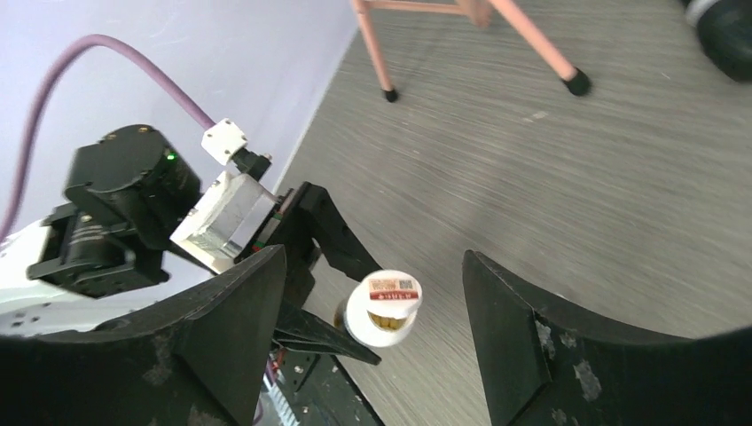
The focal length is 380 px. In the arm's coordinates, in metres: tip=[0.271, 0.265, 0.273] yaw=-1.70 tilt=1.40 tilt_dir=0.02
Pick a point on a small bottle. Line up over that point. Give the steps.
Small bottle: pixel (377, 312)
Going straight down, the gripper lands at: (581, 336)
Error right in the picture ~ -0.066 m
Error up in the picture ~ 0.001 m
Picture right, in the arm's axes = (cos(yaw), sin(yaw)) = (cos(-1.70), sin(-1.70)) = (-0.129, -0.992)
Picture up, in the arm's axes = (-sin(yaw), cos(yaw)) = (0.992, -0.129)
Move = error right * picture right + error up * picture up = -0.066 * (-0.129, -0.992) + 0.001 * (0.992, -0.129) = (0.010, 0.065) m
Target = tip + move = (0.271, 0.265) + (0.010, 0.065) = (0.281, 0.330) m
Length of the move = sqrt(0.010**2 + 0.065**2) = 0.066 m
Lined up to begin with (within 0.02 m)? 0.066 >= 0.02, so no
